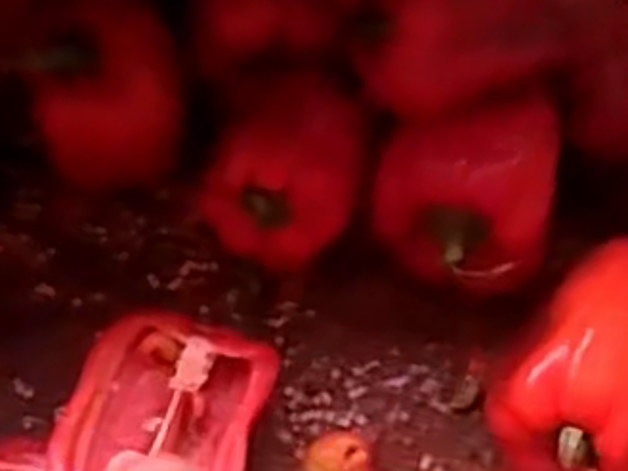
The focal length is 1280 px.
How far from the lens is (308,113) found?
552 millimetres

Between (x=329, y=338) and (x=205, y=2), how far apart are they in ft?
0.555

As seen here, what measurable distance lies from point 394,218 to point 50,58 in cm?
16.3

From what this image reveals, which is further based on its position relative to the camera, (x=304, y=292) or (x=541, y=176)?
(x=304, y=292)

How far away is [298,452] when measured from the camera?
584 mm

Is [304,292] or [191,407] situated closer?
[191,407]

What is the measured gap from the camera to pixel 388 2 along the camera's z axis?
0.548 m

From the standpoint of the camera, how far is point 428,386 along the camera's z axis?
1.953ft

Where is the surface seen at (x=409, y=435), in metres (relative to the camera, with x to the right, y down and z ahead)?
(0.044, 0.092, 0.585)

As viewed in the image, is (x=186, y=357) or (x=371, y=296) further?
(x=371, y=296)

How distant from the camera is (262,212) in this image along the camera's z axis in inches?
22.32

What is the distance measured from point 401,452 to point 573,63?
190 mm

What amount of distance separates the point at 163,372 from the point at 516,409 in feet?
0.507

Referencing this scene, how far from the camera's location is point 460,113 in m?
0.556

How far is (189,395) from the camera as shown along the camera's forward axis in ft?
1.804

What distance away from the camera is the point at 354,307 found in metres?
0.627

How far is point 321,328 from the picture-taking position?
0.620 m

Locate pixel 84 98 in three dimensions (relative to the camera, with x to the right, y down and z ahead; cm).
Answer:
(-9.9, -5.9, 55.2)

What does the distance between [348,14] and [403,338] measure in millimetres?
159

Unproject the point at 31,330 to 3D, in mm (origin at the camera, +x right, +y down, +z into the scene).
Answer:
(-133, 45, 594)

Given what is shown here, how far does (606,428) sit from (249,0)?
0.802 feet
